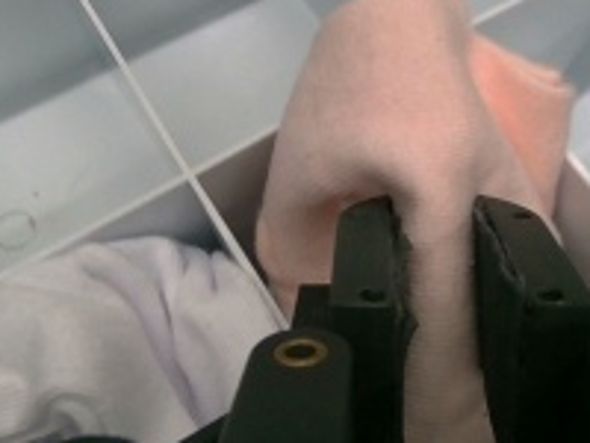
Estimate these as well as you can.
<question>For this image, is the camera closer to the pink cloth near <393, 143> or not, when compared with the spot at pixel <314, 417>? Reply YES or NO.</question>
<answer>NO</answer>
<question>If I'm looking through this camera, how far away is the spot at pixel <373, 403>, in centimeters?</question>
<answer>7.3 centimeters</answer>
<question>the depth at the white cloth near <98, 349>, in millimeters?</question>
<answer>100 millimeters</answer>
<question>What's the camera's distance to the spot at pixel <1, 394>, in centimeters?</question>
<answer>9.5 centimeters</answer>
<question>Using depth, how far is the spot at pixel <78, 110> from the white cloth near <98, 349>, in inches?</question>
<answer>4.1 inches</answer>
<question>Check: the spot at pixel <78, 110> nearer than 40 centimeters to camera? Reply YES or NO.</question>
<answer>YES</answer>
